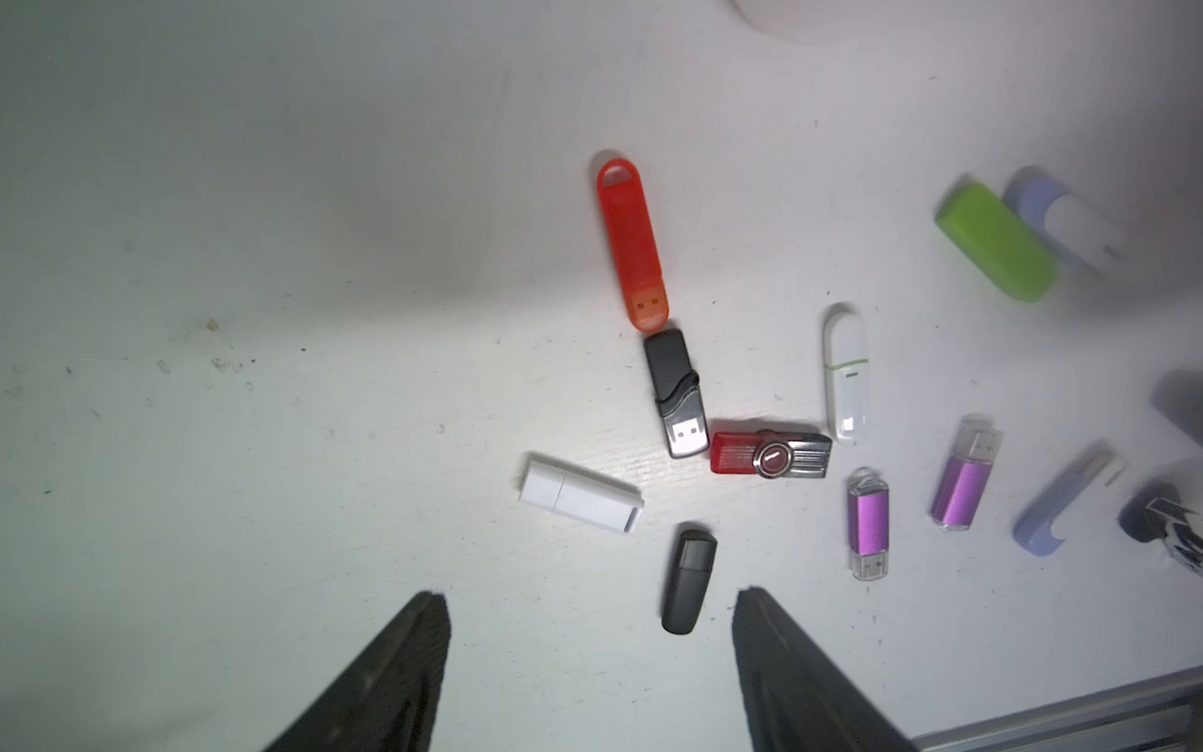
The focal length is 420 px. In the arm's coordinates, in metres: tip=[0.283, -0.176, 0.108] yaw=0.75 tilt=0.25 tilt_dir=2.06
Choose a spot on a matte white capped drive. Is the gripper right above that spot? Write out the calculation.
Matte white capped drive: at (578, 496)
Going straight down, the gripper lands at: (582, 437)
Gap right in the picture ≈ -0.002 m
Gap up in the picture ≈ -0.024 m
Picture right, in the arm's axes = (cos(yaw), sin(yaw)) = (cos(0.75), sin(0.75)) = (0.732, 0.682)
Picture up, in the arm's axes = (-sin(yaw), cos(yaw)) = (-0.682, 0.732)
Move = gap right × picture right + gap up × picture up = -0.002 × (0.732, 0.682) + (-0.024) × (-0.682, 0.732) = (0.015, -0.019) m
Goal = tip + move = (0.283, -0.176) + (0.015, -0.019) = (0.298, -0.195) m
Length of the move = √(0.015² + (-0.019)²) = 0.024 m
Lined up (within 0.02 m)? 0.024 ≥ 0.02, so no
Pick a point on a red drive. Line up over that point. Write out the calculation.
Red drive: at (772, 454)
Going straight down, the gripper lands at: (582, 437)
Gap right in the picture ≈ 0.084 m
Gap up in the picture ≈ -0.006 m
Picture right, in the arm's axes = (cos(yaw), sin(yaw)) = (cos(0.75), sin(0.75)) = (0.732, 0.682)
Picture up, in the arm's axes = (-sin(yaw), cos(yaw)) = (-0.682, 0.732)
Move = gap right × picture right + gap up × picture up = 0.084 × (0.732, 0.682) + (-0.006) × (-0.682, 0.732) = (0.066, 0.053) m
Goal = tip + move = (0.283, -0.176) + (0.066, 0.053) = (0.349, -0.123) m
Length of the move = √(0.066² + 0.053²) = 0.085 m
Lined up before the move (within 0.02 m)? 0.085 ≥ 0.02, so no
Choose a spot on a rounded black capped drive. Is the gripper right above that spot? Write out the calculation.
Rounded black capped drive: at (689, 578)
Going straight down, the gripper lands at: (582, 437)
Gap right in the picture ≈ 0.051 m
Gap up in the picture ≈ -0.068 m
Picture right, in the arm's axes = (cos(yaw), sin(yaw)) = (cos(0.75), sin(0.75)) = (0.732, 0.682)
Picture up, in the arm's axes = (-sin(yaw), cos(yaw)) = (-0.682, 0.732)
Move = gap right × picture right + gap up × picture up = 0.051 × (0.732, 0.682) + (-0.068) × (-0.682, 0.732) = (0.084, -0.015) m
Goal = tip + move = (0.283, -0.176) + (0.084, -0.015) = (0.367, -0.191) m
Length of the move = √(0.084² + (-0.015)²) = 0.085 m
Lined up (within 0.02 m)? 0.085 ≥ 0.02, so no
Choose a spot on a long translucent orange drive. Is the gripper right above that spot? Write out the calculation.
Long translucent orange drive: at (630, 240)
Going straight down, the gripper lands at: (582, 437)
Gap right in the picture ≈ 0.020 m
Gap up in the picture ≈ 0.080 m
Picture right, in the arm's axes = (cos(yaw), sin(yaw)) = (cos(0.75), sin(0.75)) = (0.732, 0.682)
Picture up, in the arm's axes = (-sin(yaw), cos(yaw)) = (-0.682, 0.732)
Move = gap right × picture right + gap up × picture up = 0.020 × (0.732, 0.682) + 0.080 × (-0.682, 0.732) = (-0.040, 0.072) m
Goal = tip + move = (0.283, -0.176) + (-0.040, 0.072) = (0.243, -0.104) m
Length of the move = √((-0.040)² + 0.072²) = 0.082 m
Lined up (within 0.02 m)? 0.082 ≥ 0.02, so no
